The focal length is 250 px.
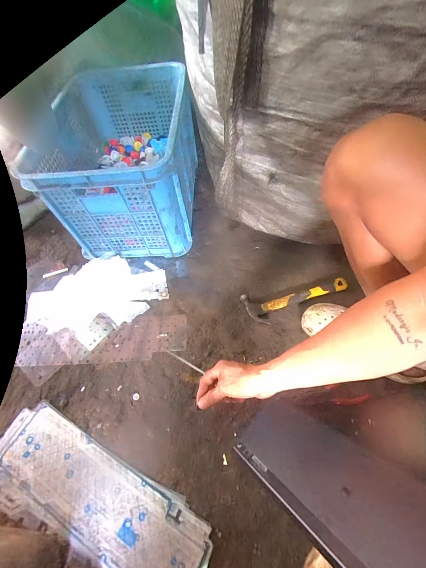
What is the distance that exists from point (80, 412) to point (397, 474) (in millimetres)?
573

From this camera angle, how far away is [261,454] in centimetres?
45.0

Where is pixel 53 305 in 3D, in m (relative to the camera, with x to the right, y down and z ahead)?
(-0.428, 0.057, 0.678)

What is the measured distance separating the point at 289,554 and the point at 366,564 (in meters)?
0.20

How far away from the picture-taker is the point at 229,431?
526mm

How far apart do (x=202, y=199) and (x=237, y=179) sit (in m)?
0.24

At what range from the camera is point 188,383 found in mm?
581

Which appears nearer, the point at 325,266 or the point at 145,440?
the point at 145,440

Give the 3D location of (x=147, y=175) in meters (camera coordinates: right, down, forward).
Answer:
(-0.134, -0.222, 0.518)

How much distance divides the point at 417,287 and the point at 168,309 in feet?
1.75

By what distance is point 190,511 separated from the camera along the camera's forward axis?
45.6cm

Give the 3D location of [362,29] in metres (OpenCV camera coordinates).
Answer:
(0.182, -0.308, 0.306)

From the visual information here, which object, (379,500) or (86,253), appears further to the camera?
(86,253)

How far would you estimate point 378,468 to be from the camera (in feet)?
1.14

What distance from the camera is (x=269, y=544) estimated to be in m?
0.43

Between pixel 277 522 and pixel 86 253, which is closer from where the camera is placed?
pixel 277 522

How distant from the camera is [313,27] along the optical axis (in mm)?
331

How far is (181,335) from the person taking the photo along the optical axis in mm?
642

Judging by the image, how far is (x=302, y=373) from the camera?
368 millimetres

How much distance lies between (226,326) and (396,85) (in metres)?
0.53

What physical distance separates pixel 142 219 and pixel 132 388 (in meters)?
0.40

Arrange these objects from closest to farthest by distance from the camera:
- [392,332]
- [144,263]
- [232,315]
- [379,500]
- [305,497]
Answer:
[392,332]
[379,500]
[305,497]
[232,315]
[144,263]

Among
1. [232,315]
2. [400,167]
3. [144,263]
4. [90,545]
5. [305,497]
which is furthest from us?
[144,263]
